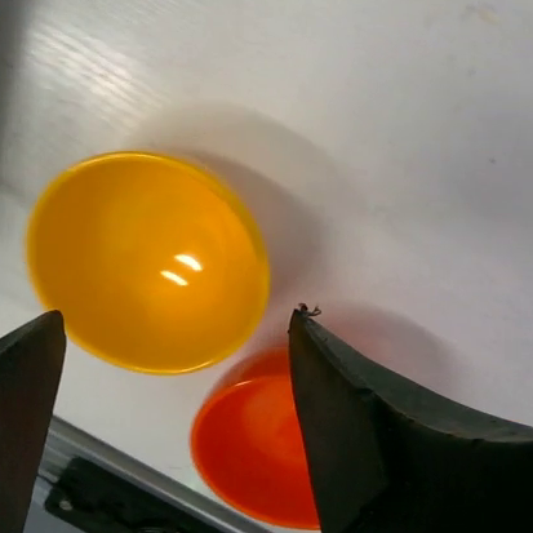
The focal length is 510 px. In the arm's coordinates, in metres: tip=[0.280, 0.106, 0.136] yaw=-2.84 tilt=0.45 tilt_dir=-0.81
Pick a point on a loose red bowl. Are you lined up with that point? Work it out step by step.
Loose red bowl: pixel (253, 452)
Where the gripper would land: (237, 185)
Offset right in the image ≈ 0.020 m
Offset up in the image ≈ -0.151 m
Image right, in the arm's axes = (cos(yaw), sin(yaw)) = (cos(-2.84), sin(-2.84)) = (-0.955, -0.297)
Image up, in the arm's axes = (-sin(yaw), cos(yaw)) = (0.297, -0.955)
Move = offset right · image right + offset up · image up = 0.020 · (-0.955, -0.297) + (-0.151) · (0.297, -0.955) = (-0.064, 0.138) m
Goal = tip + move = (0.280, 0.106) + (-0.064, 0.138) = (0.216, 0.244) m
Length of the move = √((-0.064)² + 0.138²) = 0.152 m
Lined up (within 0.02 m)? 0.152 ≥ 0.02, so no
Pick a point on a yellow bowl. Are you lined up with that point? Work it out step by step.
Yellow bowl: pixel (147, 262)
Where the gripper would land: (237, 185)
Offset right in the image ≈ -0.043 m
Offset up in the image ≈ -0.039 m
Image right, in the arm's axes = (cos(yaw), sin(yaw)) = (cos(-2.84), sin(-2.84)) = (-0.955, -0.297)
Image up, in the arm's axes = (-sin(yaw), cos(yaw)) = (0.297, -0.955)
Move = offset right · image right + offset up · image up = -0.043 · (-0.955, -0.297) + (-0.039) · (0.297, -0.955) = (0.029, 0.050) m
Goal = tip + move = (0.280, 0.106) + (0.029, 0.050) = (0.309, 0.156) m
Length of the move = √(0.029² + 0.050²) = 0.058 m
Lined up (within 0.02 m)? 0.058 ≥ 0.02, so no
